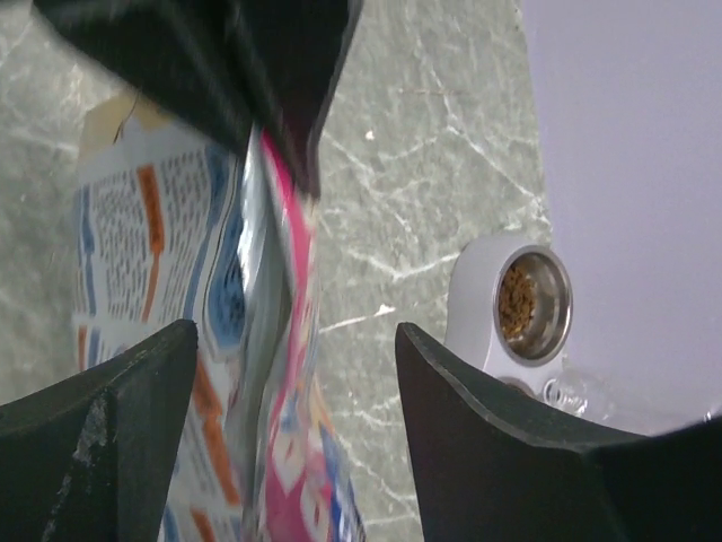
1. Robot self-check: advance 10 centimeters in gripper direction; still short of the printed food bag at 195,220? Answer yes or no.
no
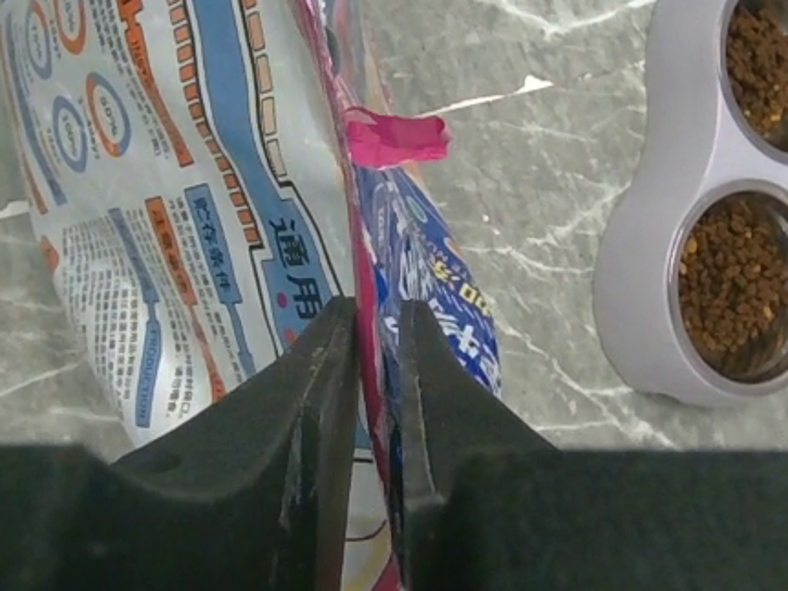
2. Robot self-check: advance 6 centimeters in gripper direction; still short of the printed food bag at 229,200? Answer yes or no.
no
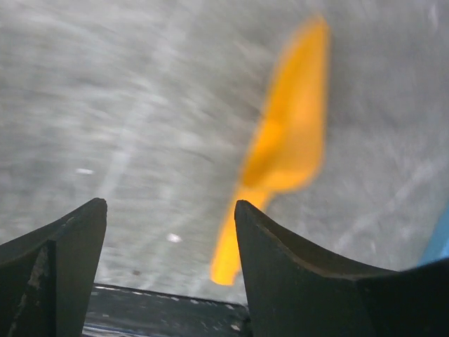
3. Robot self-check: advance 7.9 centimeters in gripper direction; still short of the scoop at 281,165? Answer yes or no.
no
